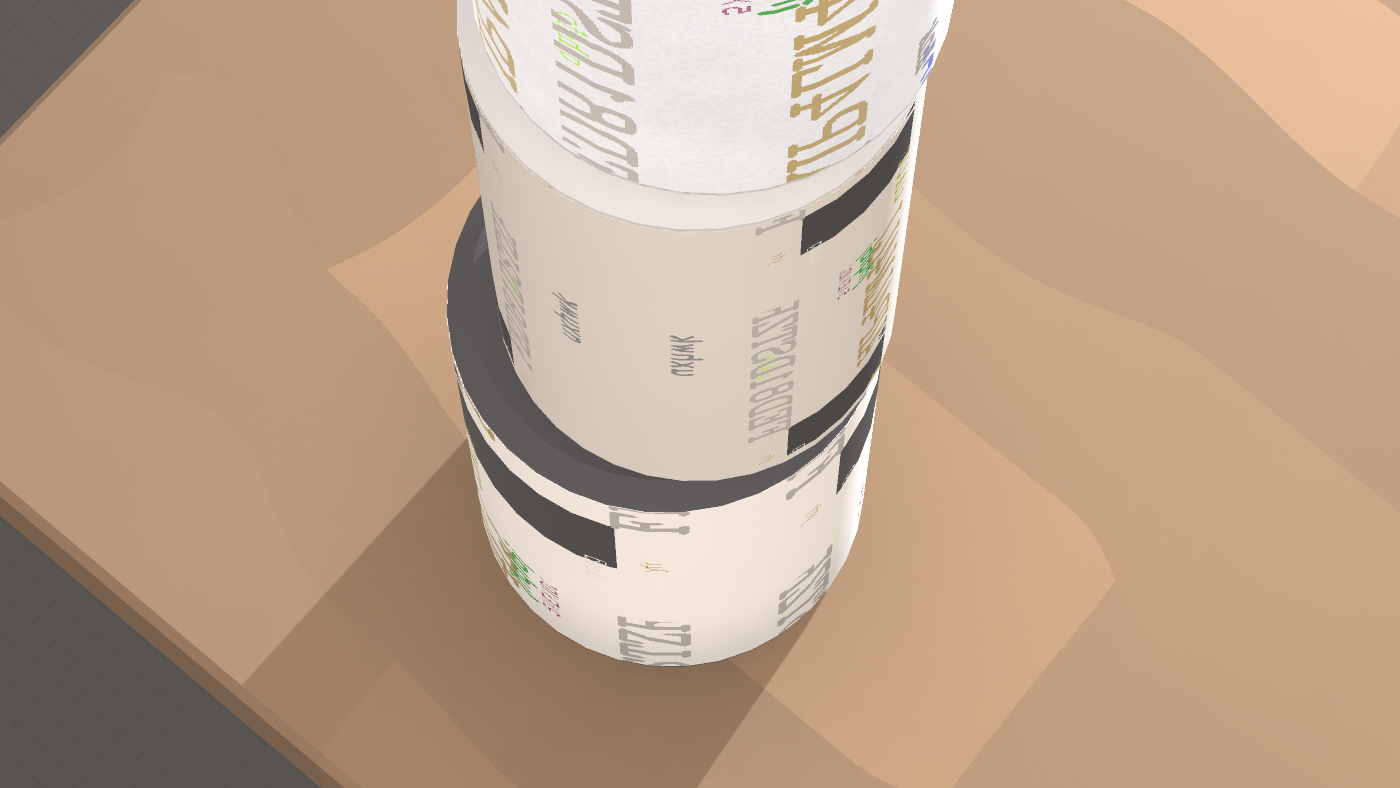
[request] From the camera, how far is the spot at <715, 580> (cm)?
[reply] 68cm
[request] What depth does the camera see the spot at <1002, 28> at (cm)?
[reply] 78cm
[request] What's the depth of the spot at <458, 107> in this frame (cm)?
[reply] 78cm
